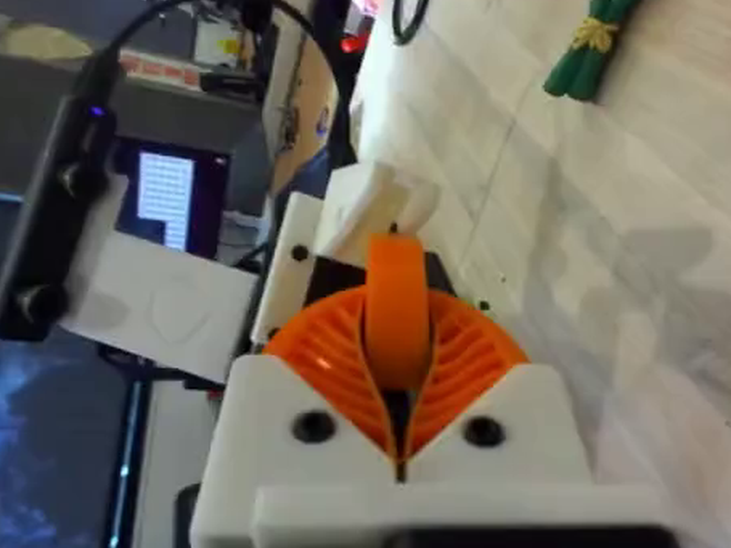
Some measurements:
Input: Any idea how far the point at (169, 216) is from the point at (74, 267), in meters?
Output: 1.796 m
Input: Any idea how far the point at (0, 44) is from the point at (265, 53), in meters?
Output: 1.499 m
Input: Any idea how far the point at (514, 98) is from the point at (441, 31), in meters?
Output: 0.200 m
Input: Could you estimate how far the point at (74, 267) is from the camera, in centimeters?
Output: 30.2 cm
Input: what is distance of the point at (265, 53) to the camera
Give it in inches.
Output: 115.3 in
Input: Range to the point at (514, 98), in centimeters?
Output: 45.2 cm
